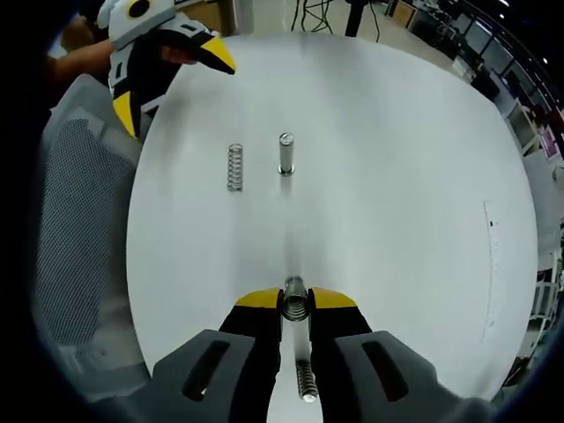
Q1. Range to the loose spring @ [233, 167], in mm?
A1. 195 mm.

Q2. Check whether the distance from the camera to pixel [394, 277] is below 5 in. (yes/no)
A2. No.

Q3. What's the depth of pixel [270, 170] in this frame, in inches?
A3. 7.7 in.

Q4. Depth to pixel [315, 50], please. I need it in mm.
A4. 269 mm.

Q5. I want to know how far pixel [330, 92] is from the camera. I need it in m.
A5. 0.232 m.

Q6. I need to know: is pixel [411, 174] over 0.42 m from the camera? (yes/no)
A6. No.

